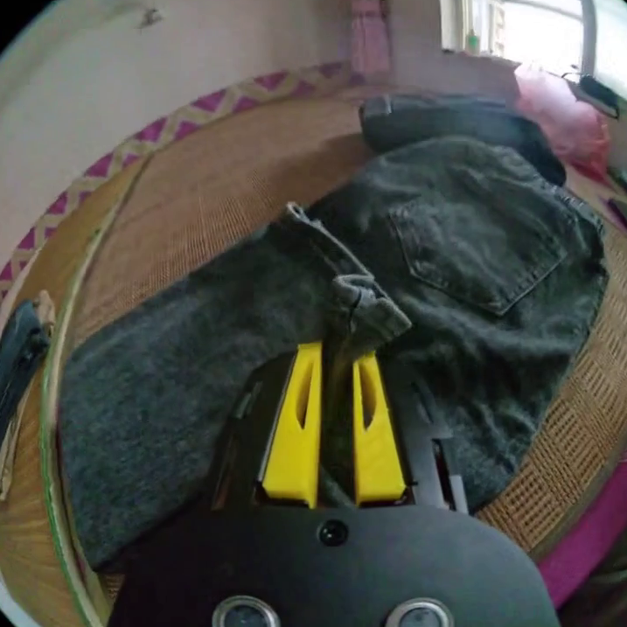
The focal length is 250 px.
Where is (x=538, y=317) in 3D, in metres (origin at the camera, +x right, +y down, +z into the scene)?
(0.185, -0.003, 0.152)

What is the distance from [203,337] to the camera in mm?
211

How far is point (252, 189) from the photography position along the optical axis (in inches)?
14.92

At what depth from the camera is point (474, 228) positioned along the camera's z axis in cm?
21.1

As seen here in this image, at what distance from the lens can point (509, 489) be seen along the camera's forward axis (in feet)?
0.332

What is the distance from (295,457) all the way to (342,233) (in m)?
0.217

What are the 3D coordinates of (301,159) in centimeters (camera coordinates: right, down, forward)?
(-2.9, -28.9, 42.1)

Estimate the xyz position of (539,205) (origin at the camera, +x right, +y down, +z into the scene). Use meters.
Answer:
(0.254, -0.137, 0.197)

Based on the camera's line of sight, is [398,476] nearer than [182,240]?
Yes

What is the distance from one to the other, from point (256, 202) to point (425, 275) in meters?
0.268

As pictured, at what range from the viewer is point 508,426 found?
4.71 inches

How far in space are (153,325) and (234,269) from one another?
0.109 m

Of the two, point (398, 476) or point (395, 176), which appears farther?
point (395, 176)

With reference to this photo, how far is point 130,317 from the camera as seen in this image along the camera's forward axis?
26.0 cm

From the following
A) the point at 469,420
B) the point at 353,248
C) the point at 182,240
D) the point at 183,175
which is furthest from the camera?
the point at 183,175

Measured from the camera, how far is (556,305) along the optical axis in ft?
0.503

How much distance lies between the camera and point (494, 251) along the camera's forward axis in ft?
0.634

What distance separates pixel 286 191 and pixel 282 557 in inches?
15.40

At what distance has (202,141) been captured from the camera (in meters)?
0.814

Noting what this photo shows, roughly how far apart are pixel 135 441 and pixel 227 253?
0.680ft

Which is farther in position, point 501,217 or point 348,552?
point 501,217

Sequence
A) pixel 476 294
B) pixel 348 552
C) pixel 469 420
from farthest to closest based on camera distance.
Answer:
pixel 476 294 > pixel 469 420 > pixel 348 552

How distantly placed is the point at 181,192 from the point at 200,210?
161mm
